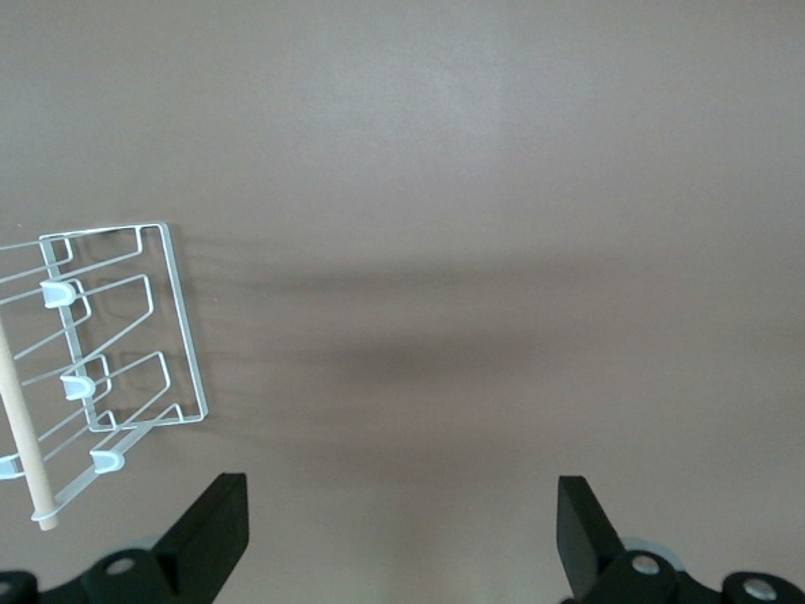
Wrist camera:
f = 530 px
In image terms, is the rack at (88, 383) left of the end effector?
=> yes
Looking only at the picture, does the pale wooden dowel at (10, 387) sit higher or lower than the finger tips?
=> The pale wooden dowel at (10, 387) is higher in the picture.
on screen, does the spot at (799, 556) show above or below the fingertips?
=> In the image, the spot at (799, 556) is below the fingertips.
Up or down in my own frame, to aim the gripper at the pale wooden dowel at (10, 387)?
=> Move the gripper down.
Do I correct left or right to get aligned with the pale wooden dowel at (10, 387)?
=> It's left for the pale wooden dowel at (10, 387).
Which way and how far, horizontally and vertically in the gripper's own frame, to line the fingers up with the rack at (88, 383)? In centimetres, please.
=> Go 27.9 centimetres left and 4.3 centimetres down.
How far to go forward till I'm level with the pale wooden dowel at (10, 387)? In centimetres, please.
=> Something like 24.7 centimetres.
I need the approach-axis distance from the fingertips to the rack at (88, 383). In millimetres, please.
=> Approx. 263 millimetres.
